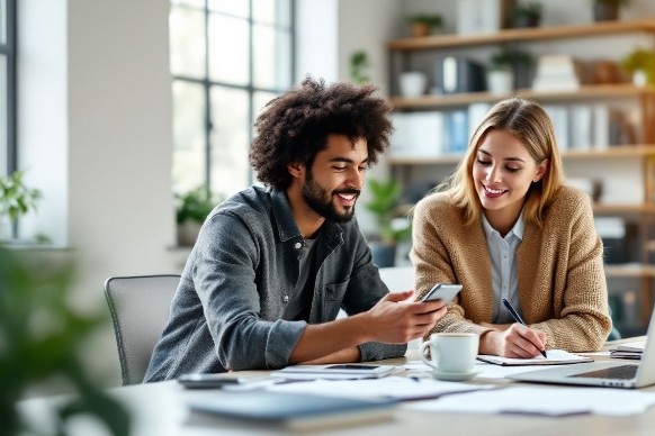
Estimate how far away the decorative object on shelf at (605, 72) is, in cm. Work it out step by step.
Opposite edges: (593, 73), (620, 73)
True span ≈ 15.8 cm
Span in pixels = 620 − 593 = 27 px
Focal length ≈ 1070 px
Distance from the camera = focal length × true span / span in pixels = 1070 × 15.8 / 27 = 626.1 cm
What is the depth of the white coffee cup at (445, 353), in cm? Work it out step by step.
Opposite edges: (419, 354), (477, 354)
True span ≈ 9.5 cm
Span in pixels = 477 − 419 = 58 px
Distance from the camera = focal length × true span / span in pixels = 1070 × 9.5 / 58 = 175.3 cm
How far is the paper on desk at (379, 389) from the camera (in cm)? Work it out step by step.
Opposite edges: (270, 388), (490, 388)
True span ≈ 33.3 cm
Span in pixels = 490 − 270 = 220 px
Distance from the camera = focal length × true span / span in pixels = 1070 × 33.3 / 220 = 162.0 cm
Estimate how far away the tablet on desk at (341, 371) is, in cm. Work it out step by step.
Opposite edges: (274, 371), (394, 371)
True span ≈ 20.2 cm
Span in pixels = 394 − 274 = 120 px
Distance from the camera = focal length × true span / span in pixels = 1070 × 20.2 / 120 = 180.1 cm
